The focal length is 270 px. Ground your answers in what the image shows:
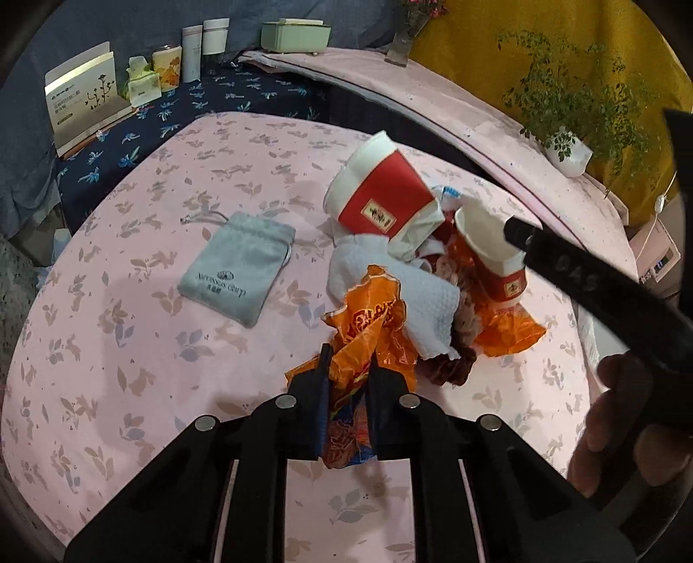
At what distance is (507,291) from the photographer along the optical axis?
19.4 cm

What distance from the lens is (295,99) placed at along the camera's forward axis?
552mm

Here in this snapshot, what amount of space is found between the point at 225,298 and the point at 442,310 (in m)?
0.153

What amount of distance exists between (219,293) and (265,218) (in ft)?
0.322

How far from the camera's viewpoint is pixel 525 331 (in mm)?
212

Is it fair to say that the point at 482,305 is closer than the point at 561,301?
Yes

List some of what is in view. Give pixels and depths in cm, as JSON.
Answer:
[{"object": "grey drawstring pouch", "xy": [238, 268], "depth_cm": 20.5}, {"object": "crumpled orange snack wrapper", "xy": [368, 329], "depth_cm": 10.5}, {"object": "white tissue", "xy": [416, 294], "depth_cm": 15.6}]

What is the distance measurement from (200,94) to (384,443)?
0.753 meters

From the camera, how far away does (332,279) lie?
20.6cm

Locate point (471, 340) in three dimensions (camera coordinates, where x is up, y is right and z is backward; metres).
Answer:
(-0.044, 0.093, -0.182)

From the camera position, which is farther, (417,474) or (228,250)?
(228,250)

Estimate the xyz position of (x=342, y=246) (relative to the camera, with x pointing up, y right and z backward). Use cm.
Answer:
(2.7, -0.4, -20.5)

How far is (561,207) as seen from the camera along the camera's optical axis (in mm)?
390

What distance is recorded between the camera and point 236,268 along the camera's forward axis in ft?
0.673

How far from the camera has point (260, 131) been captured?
355mm

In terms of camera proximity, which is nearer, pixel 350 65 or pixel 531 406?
pixel 531 406

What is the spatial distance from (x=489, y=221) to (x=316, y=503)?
24.5 cm

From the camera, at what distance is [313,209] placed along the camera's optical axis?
0.267 m
